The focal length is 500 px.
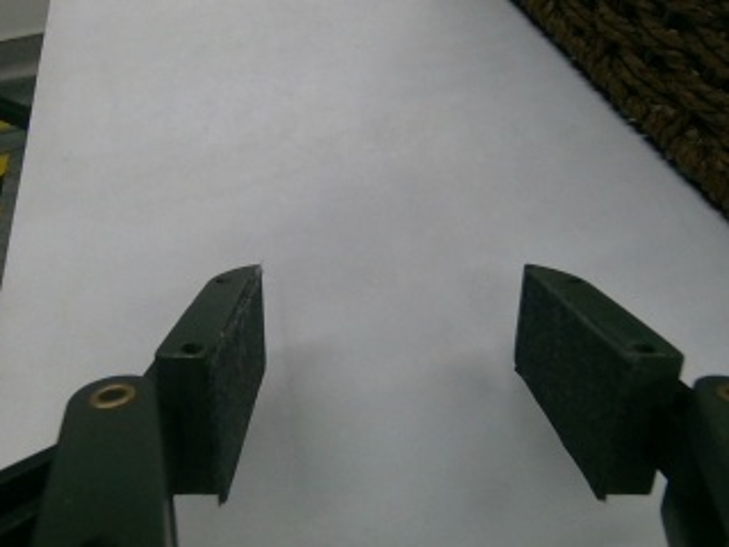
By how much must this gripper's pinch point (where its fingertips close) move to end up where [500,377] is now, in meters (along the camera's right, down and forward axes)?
(0.028, 0.017, 0.003)

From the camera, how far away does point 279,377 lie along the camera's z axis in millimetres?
118

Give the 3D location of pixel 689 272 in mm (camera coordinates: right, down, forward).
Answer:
(84, 0, 132)

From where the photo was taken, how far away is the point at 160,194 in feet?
0.495

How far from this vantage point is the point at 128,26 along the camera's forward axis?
0.205m

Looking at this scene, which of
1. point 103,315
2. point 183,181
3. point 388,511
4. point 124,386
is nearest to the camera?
point 124,386

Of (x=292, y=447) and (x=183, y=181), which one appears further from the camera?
(x=183, y=181)

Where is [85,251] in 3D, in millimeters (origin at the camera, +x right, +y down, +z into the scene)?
(-81, -6, 139)

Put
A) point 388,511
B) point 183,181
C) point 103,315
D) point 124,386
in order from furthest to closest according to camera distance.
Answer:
1. point 183,181
2. point 103,315
3. point 388,511
4. point 124,386

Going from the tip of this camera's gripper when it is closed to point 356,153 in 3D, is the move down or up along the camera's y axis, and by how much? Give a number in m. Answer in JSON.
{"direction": "up", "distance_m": 0.046}

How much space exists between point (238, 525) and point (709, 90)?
0.158 meters

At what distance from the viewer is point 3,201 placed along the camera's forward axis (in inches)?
38.00

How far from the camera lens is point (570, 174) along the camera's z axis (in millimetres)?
153

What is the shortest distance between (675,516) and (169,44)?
0.217m

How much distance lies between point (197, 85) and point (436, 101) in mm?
88

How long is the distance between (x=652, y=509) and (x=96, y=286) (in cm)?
13.8

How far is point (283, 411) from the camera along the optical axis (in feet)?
0.371

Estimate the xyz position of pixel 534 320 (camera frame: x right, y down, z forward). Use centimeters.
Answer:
(3.0, 0.8, 9.0)

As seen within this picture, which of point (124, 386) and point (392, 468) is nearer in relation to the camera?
point (124, 386)

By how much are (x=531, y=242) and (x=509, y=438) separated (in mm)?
55

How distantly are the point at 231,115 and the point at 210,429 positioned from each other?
0.131 metres

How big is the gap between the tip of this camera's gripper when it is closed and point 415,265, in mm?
25

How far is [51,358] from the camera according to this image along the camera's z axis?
0.120m

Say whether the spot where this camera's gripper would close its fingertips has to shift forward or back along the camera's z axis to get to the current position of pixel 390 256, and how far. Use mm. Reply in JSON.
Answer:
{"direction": "forward", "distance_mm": 23}

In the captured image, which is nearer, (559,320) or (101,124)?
(559,320)

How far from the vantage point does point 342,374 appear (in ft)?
0.387

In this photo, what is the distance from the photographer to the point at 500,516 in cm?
10.1
